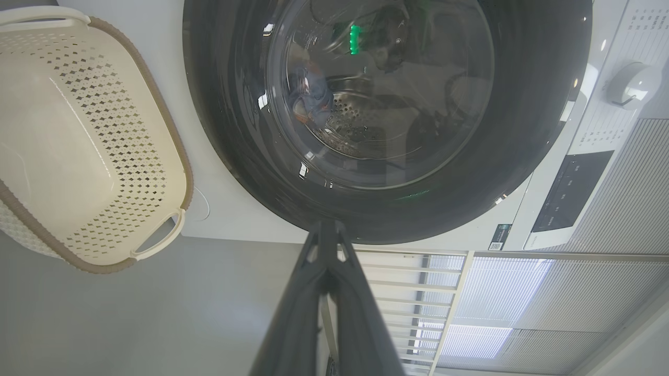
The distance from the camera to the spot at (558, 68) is 0.253 meters.
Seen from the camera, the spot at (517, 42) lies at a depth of 0.260 meters.
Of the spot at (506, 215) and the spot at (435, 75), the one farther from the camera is the spot at (506, 215).
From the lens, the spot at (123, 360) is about 0.437 meters away.
